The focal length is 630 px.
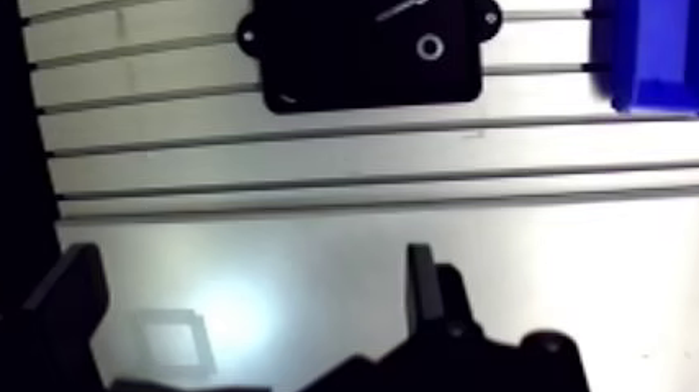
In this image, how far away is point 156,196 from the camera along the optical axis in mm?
646

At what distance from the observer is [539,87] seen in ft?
1.84

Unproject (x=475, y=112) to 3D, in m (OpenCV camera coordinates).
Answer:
(0.118, -0.078, 0.576)

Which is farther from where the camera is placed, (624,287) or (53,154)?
(53,154)

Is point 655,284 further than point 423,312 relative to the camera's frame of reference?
Yes

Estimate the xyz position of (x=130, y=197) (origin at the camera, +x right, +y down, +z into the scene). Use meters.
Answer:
(-0.237, 0.002, 0.651)

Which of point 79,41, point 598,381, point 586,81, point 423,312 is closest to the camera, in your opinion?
point 423,312

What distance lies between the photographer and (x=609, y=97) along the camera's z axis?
21.81 inches

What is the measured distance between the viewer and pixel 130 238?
655mm

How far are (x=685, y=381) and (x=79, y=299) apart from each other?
2.292 feet

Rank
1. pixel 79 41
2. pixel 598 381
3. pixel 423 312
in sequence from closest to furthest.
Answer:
1. pixel 423 312
2. pixel 79 41
3. pixel 598 381

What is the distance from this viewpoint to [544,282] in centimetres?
61.5

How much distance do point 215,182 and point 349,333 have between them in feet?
0.69

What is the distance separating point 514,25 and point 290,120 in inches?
9.04

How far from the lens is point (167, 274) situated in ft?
2.18

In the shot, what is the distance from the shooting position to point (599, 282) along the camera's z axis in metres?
0.61

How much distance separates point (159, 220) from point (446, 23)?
0.35 meters

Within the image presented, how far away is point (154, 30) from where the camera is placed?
58.2 centimetres

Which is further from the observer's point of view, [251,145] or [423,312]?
[251,145]

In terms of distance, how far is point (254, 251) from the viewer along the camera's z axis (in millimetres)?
641

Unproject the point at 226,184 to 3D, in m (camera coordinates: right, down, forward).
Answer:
(-0.125, -0.011, 0.631)

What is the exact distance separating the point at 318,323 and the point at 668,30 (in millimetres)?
463

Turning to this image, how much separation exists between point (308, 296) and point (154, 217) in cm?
18.4
